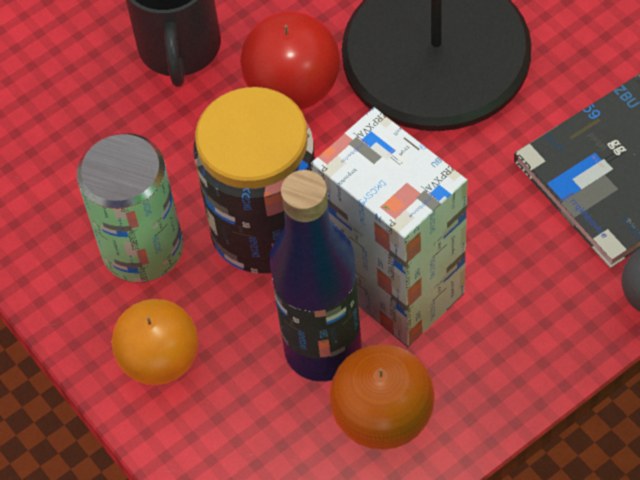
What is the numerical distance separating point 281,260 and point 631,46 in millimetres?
429

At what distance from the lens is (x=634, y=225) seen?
1438 millimetres

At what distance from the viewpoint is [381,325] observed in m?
1.421

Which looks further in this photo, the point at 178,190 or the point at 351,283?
the point at 178,190

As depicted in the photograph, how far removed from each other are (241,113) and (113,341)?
0.645 feet

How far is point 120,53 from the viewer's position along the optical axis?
156.6 cm

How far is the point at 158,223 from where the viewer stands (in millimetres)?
1389

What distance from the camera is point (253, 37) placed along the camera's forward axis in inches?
58.47

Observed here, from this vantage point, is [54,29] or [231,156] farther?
[54,29]

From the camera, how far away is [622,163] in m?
1.467

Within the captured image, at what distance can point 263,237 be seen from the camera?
139.5cm

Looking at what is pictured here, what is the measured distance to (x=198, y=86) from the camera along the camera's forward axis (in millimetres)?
1545

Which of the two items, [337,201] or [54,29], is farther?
[54,29]

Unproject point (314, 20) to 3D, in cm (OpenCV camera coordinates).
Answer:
(-0.4, -17.8, 149.2)

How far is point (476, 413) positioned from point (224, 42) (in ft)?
1.323

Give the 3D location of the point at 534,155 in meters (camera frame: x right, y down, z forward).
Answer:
(0.172, -0.068, 1.475)

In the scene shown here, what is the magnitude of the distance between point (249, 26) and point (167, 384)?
341 millimetres
